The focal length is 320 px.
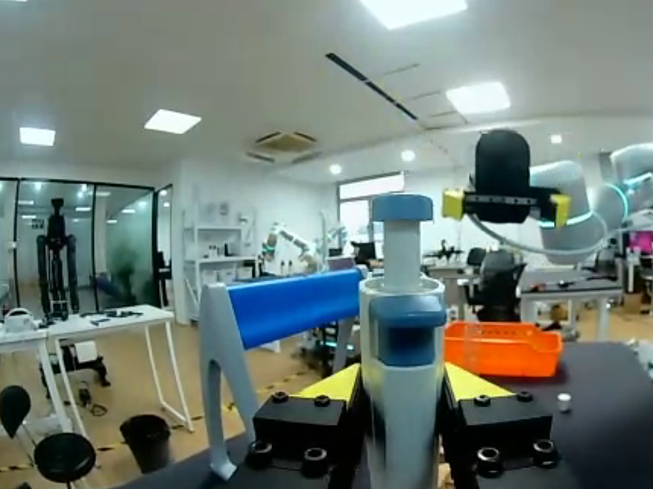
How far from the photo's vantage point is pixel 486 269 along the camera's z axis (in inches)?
93.75

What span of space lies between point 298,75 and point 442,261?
3251mm

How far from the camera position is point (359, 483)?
33.3 cm

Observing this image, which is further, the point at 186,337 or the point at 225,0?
the point at 186,337

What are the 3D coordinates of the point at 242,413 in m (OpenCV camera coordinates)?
(-0.092, 0.165, 0.284)

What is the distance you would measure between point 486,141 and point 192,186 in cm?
506.7

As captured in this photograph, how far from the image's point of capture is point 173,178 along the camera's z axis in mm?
4893

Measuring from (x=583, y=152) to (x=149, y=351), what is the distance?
6.244m

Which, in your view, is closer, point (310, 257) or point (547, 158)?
point (310, 257)

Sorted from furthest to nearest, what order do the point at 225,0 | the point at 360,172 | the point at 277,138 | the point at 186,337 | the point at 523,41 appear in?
the point at 360,172, the point at 277,138, the point at 186,337, the point at 523,41, the point at 225,0

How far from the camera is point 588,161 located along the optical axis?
3.924 meters

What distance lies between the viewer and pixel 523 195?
0.309m

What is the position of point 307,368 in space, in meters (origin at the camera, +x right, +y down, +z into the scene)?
(-0.205, 1.102, 2.761)

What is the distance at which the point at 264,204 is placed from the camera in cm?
571.5

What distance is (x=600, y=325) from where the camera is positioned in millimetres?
1455

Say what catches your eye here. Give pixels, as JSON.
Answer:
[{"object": "pipette", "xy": [403, 368]}]

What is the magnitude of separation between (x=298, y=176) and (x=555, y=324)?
16.645 feet

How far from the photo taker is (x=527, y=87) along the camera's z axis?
8.291ft
